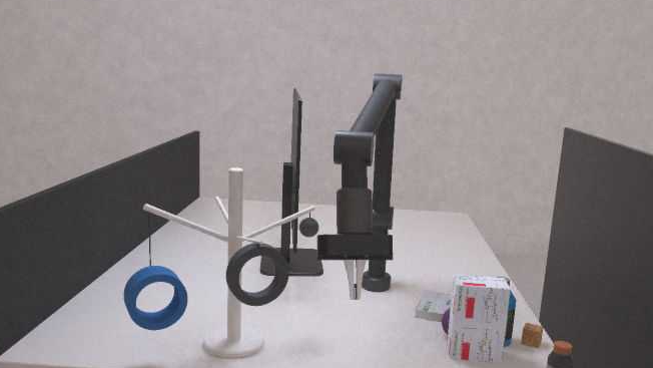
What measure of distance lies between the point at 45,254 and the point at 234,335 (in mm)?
439

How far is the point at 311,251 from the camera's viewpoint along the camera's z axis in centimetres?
181.1

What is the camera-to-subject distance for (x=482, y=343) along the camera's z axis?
1184 millimetres

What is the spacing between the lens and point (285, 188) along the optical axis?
165.6cm

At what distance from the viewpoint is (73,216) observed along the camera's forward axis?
4.578 ft

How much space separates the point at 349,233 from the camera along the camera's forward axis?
989 mm

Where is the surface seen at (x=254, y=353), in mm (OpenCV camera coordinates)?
(-137, 325, 1175)

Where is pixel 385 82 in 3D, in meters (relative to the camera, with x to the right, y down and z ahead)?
(0.127, -0.220, 1.353)

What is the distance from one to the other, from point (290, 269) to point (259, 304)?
566mm

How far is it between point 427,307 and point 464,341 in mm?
217

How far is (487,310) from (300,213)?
0.404 m

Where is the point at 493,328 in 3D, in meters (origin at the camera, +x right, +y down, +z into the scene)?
(0.319, 0.276, 1.176)

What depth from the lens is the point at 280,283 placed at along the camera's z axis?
108.9 centimetres

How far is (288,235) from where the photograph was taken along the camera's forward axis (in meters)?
1.682

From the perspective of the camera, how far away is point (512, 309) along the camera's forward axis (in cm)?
124.9

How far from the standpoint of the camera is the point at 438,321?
1372 mm

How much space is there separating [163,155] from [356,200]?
117.8 cm

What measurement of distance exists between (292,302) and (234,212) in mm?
384
